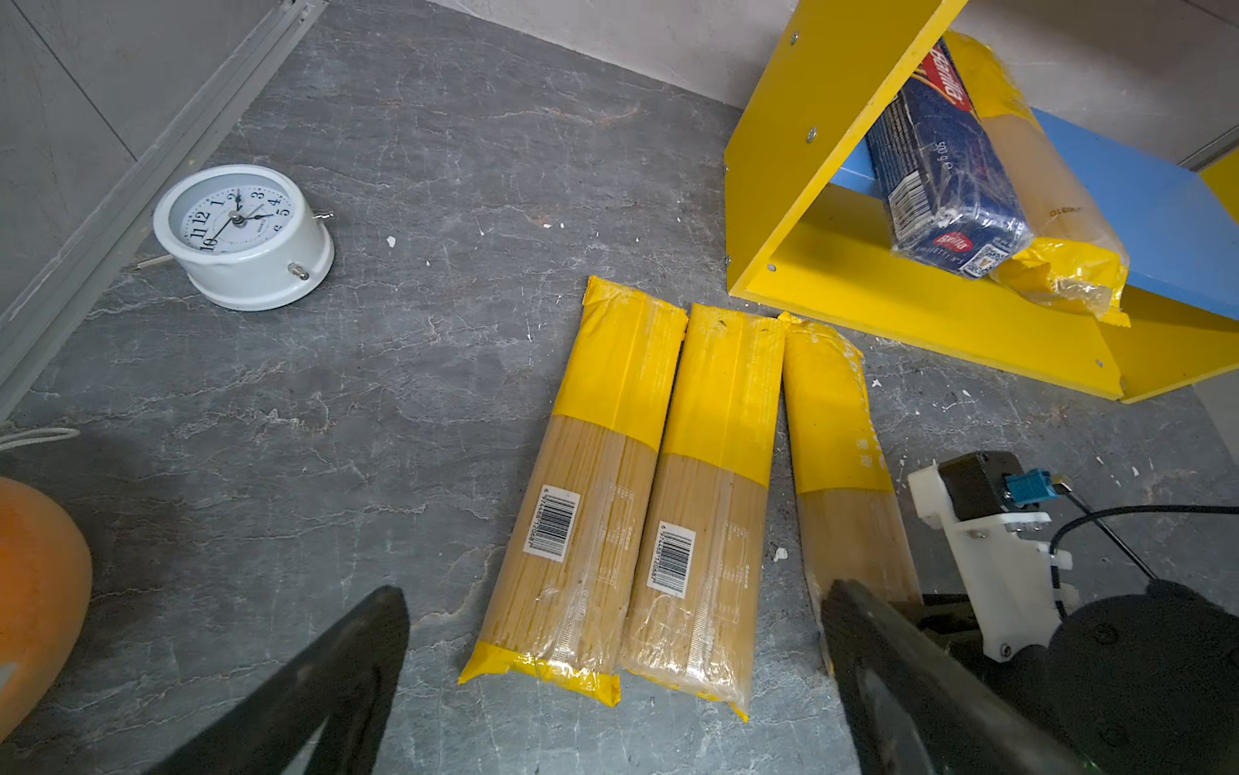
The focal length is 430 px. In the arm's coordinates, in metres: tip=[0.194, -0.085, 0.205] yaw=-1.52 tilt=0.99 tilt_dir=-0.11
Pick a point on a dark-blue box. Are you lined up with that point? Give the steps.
Dark-blue box: pixel (948, 195)
Where the gripper would land if lowered vertically: (540, 624)
Offset right in the image ~ 0.200 m
Offset up in the image ~ 0.197 m
Image right, in the arm's axes = (cos(yaw), sin(yaw)) = (cos(-1.52), sin(-1.52)) = (0.051, -0.999)
Image up, in the arm's axes = (-sin(yaw), cos(yaw)) = (0.999, 0.051)
Move = offset right * image right + offset up * image up = 0.200 * (0.051, -0.999) + 0.197 * (0.999, 0.051) = (0.207, -0.190) m
Target = tip + move = (0.194, -0.085) + (0.207, -0.190) = (0.401, -0.275) m
Distance to move = sqrt(0.207**2 + (-0.190)**2) = 0.281 m
Lined up (within 0.02 m)? 0.281 >= 0.02, so no
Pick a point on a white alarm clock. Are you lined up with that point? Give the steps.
White alarm clock: pixel (239, 230)
Where the gripper would land if lowered vertically: (540, 624)
Offset right in the image ~ -0.213 m
Offset up in the image ~ 0.213 m
Image right, in the arm's axes = (cos(yaw), sin(yaw)) = (cos(-1.52), sin(-1.52)) = (0.051, -0.999)
Image up, in the arm's axes = (-sin(yaw), cos(yaw)) = (0.999, 0.051)
Move = offset right * image right + offset up * image up = -0.213 * (0.051, -0.999) + 0.213 * (0.999, 0.051) = (0.202, 0.224) m
Target = tip + move = (0.194, -0.085) + (0.202, 0.224) = (0.396, 0.139) m
Distance to move = sqrt(0.202**2 + 0.224**2) = 0.302 m
Lined up (within 0.02 m)? 0.302 >= 0.02, so no
